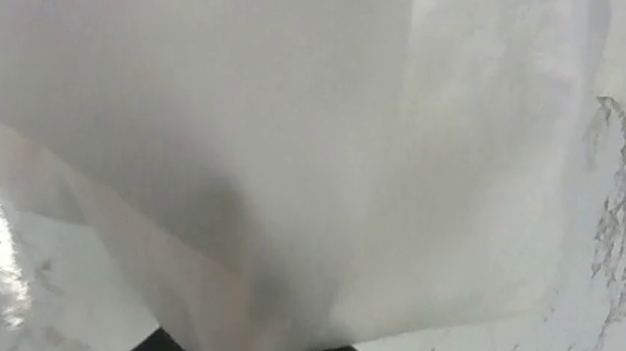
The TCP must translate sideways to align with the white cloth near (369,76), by 3 centimeters to the right.
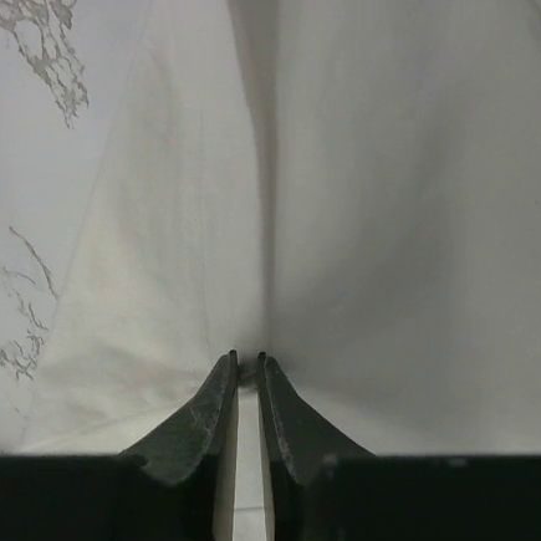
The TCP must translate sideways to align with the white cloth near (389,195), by 4 centimeters to the right.
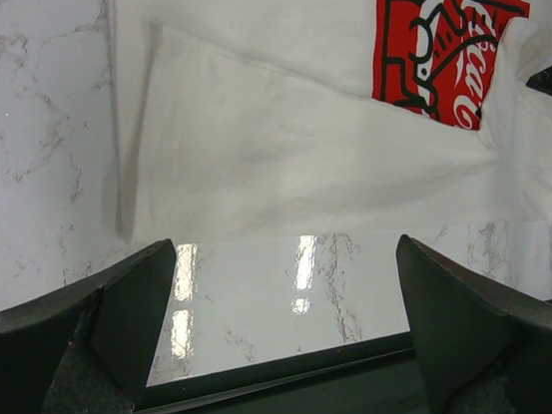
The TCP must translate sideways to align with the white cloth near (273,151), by 1 centimeter to the left.
